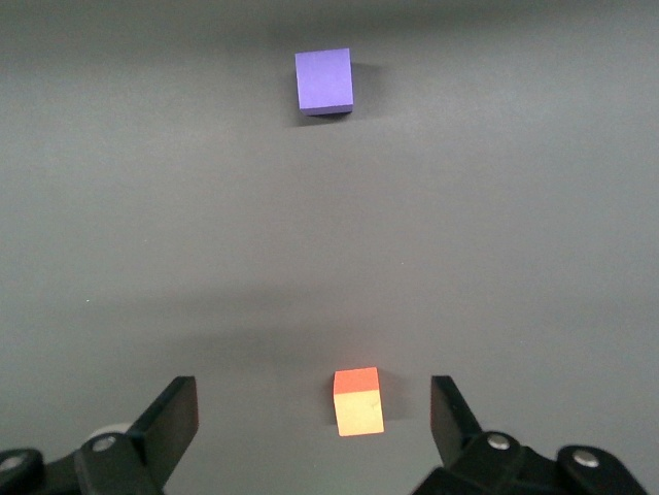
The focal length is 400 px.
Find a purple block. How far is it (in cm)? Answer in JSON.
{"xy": [322, 80], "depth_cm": 44.6}
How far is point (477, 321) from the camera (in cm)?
55.5
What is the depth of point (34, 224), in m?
0.557
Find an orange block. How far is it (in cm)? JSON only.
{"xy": [359, 403], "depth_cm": 52.5}
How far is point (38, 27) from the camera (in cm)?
50.5
